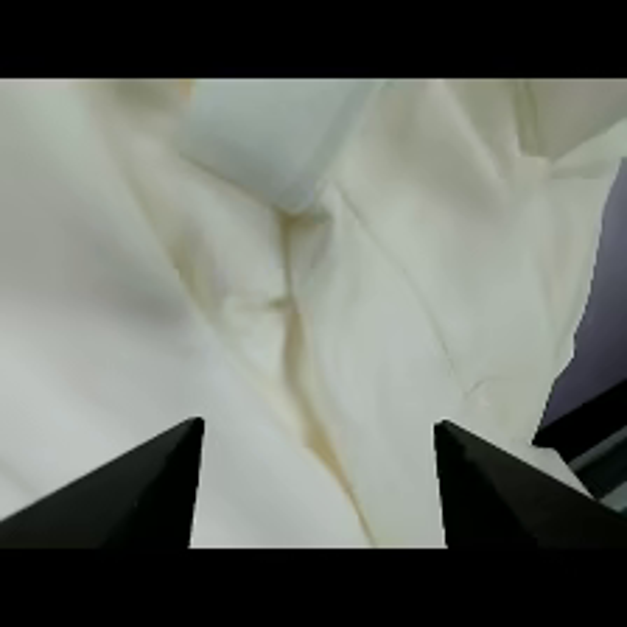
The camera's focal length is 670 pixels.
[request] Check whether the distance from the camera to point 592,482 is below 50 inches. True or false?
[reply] true
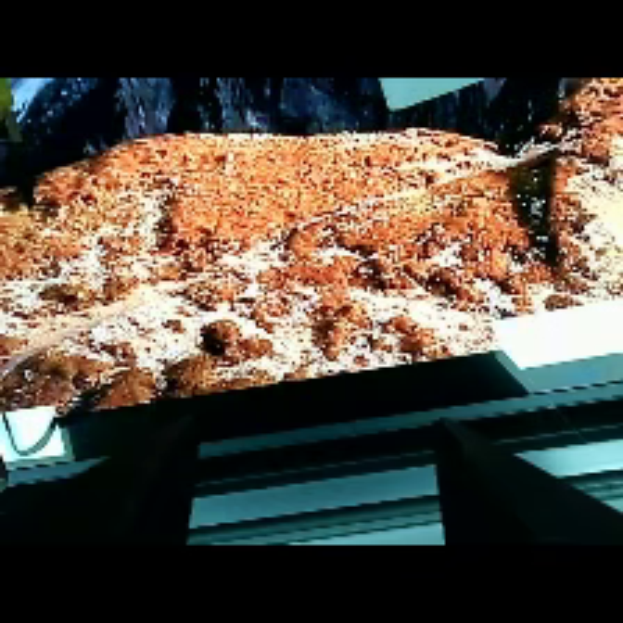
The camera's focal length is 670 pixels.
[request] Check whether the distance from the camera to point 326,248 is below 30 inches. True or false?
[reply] true
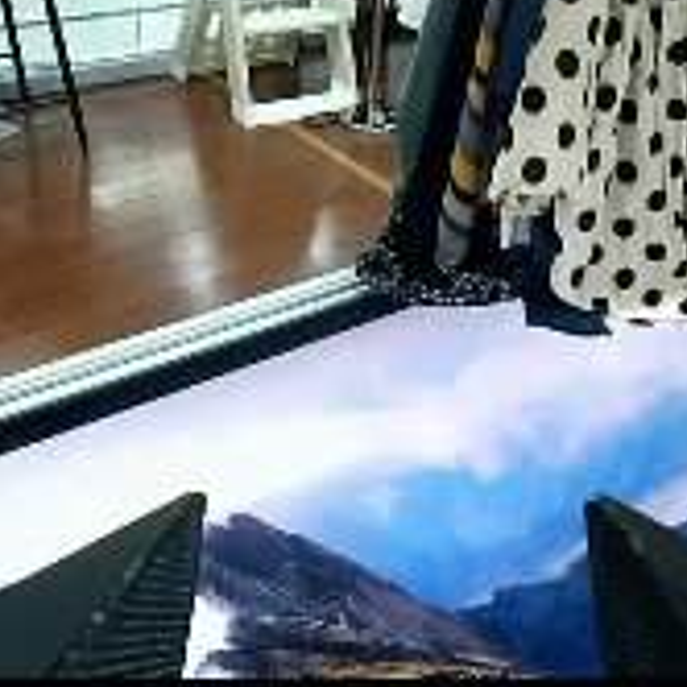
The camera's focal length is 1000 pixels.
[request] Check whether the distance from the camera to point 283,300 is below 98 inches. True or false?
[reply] true
